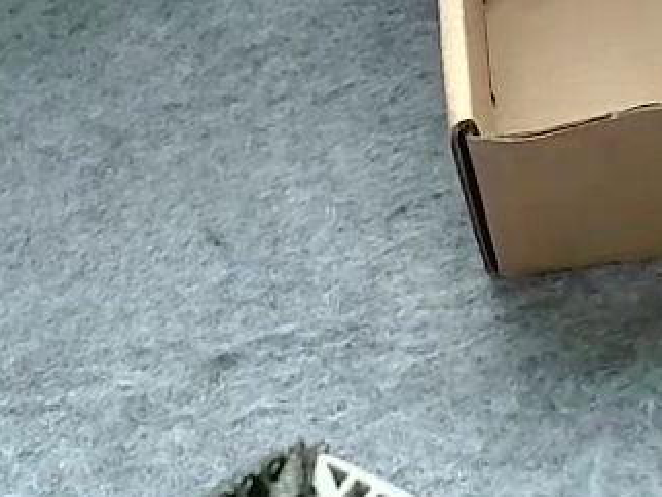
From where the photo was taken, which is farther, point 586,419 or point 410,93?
point 410,93

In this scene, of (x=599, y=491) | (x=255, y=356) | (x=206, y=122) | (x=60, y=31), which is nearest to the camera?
(x=599, y=491)

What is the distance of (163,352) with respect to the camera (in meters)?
0.227

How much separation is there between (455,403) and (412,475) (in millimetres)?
18

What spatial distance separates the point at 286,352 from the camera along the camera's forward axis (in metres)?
0.216

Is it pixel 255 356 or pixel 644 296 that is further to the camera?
pixel 255 356

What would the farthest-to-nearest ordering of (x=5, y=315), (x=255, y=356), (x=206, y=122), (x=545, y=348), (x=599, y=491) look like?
(x=206, y=122) > (x=5, y=315) > (x=255, y=356) > (x=545, y=348) > (x=599, y=491)

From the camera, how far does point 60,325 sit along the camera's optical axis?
9.53 inches

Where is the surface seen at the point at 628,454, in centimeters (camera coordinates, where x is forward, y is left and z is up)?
(17.8, -5.8, -4.0)

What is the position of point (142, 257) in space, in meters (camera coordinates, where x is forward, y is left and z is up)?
(0.247, 0.050, -0.003)

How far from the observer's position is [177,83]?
0.286 m

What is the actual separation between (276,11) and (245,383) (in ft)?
0.423

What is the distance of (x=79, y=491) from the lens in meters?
0.210

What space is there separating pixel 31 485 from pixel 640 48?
0.183m

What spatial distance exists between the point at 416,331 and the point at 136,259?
0.270 feet

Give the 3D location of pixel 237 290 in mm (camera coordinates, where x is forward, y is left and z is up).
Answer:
(231, 23, -11)

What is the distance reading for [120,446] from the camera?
0.215 meters

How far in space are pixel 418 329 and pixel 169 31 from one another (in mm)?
145

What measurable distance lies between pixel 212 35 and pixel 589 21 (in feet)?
0.373

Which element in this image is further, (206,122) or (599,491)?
(206,122)

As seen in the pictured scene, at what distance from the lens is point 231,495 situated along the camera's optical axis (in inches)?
4.53

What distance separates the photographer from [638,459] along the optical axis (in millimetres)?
177

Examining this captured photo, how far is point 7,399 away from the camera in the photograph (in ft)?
0.764
